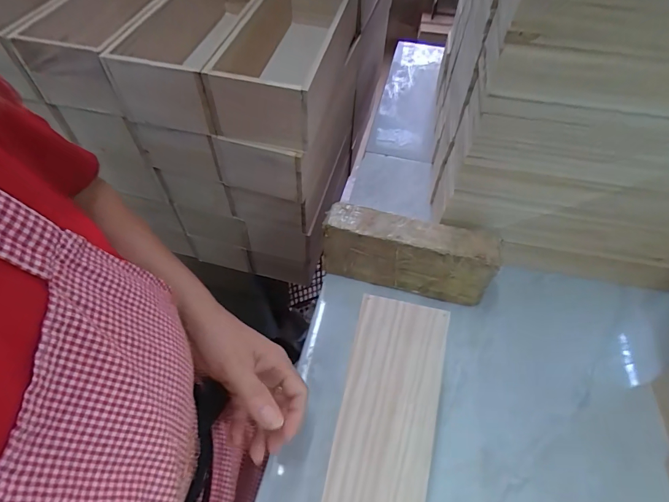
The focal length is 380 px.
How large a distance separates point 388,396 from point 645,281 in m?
0.413

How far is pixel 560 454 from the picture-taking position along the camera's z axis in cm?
40.6

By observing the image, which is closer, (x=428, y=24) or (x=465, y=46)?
(x=465, y=46)

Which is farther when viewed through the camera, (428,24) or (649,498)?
(428,24)

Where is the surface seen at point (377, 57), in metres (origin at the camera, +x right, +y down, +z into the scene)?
(0.097, -0.439, 0.860)

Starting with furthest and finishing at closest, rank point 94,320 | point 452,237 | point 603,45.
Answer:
point 452,237 > point 603,45 > point 94,320

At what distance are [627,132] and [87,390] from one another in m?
0.456

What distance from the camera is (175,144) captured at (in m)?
0.529

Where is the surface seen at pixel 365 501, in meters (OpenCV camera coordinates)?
(0.027, 0.221, 0.334)

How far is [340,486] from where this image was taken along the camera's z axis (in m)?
0.340

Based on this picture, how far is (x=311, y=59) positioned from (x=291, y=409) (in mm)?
708

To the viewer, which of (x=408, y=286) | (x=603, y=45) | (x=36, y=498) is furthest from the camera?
(x=408, y=286)

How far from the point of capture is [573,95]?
0.319 meters

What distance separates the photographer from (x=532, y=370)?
462mm

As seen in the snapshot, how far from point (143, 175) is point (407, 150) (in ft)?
1.508

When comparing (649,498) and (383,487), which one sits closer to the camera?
(383,487)

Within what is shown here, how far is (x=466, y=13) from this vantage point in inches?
22.72

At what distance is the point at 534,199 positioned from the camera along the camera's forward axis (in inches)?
16.59

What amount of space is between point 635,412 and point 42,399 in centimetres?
56.3

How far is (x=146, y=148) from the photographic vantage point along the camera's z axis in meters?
0.564

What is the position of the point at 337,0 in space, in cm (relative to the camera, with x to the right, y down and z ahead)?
(0.4, -40.1, 60.5)

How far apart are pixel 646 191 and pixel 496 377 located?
25.5 cm

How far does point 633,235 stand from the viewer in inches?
17.51
